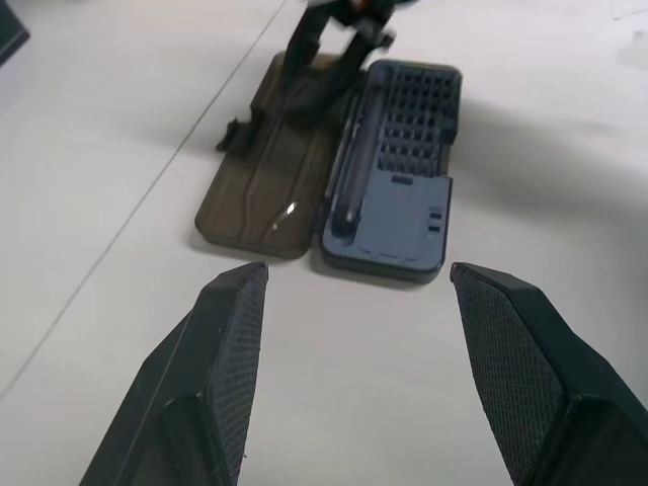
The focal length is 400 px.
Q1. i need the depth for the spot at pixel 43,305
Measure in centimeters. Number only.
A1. 25.8

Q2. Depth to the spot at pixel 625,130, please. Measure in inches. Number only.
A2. 11.9

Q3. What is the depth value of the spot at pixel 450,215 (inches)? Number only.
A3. 10.6

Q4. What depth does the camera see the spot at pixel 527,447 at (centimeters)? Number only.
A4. 6.7

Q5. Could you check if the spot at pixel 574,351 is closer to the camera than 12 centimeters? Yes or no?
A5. yes

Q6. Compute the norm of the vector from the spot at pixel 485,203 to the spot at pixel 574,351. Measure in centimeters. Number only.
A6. 22.4

